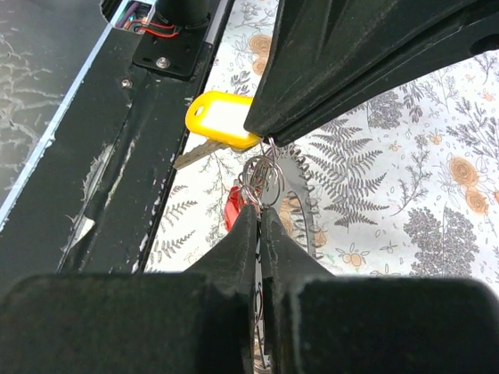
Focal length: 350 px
Prompt: Is the tool center point of the end effector to the left of the silver key?
Response: no

Prompt: So in this frame, is the gripper off to the left or the right of the yellow key tag?
Response: right

